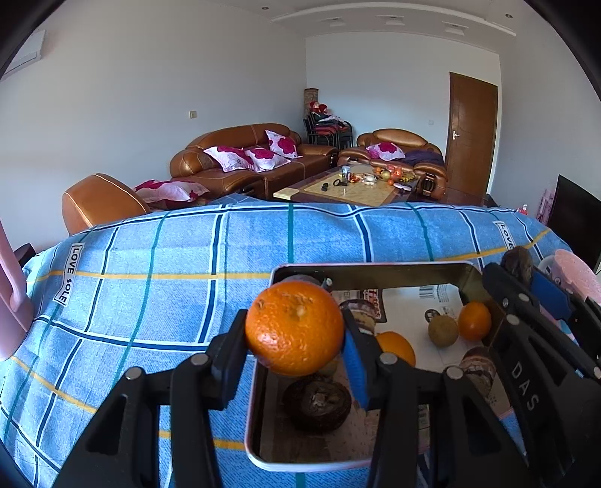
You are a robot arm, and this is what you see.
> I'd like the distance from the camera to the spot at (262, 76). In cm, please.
275.9 cm.
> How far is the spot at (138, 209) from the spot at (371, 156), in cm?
297.8 cm.
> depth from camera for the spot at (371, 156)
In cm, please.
299.3 cm.
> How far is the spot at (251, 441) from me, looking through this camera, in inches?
2.9 in.
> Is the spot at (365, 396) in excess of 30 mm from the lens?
Yes.
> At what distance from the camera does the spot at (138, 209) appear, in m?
0.789 m.
